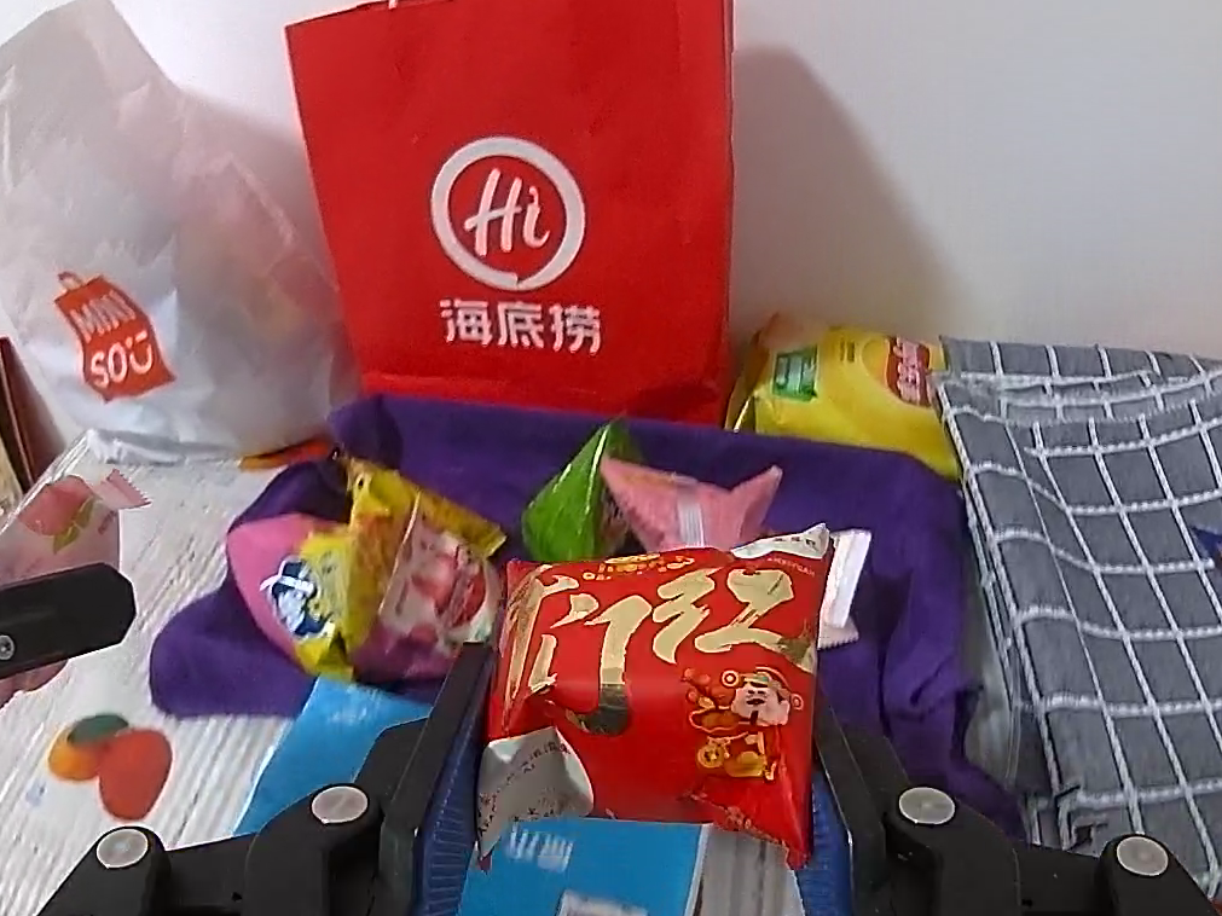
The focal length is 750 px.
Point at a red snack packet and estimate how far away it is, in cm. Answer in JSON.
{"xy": [654, 685], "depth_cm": 8.7}
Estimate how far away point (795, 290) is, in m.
0.483
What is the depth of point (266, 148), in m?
0.465
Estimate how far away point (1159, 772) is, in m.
0.229
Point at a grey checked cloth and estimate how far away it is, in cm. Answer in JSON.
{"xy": [1090, 456], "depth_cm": 37.3}
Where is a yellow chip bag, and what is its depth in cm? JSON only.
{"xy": [835, 386], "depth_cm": 42.0}
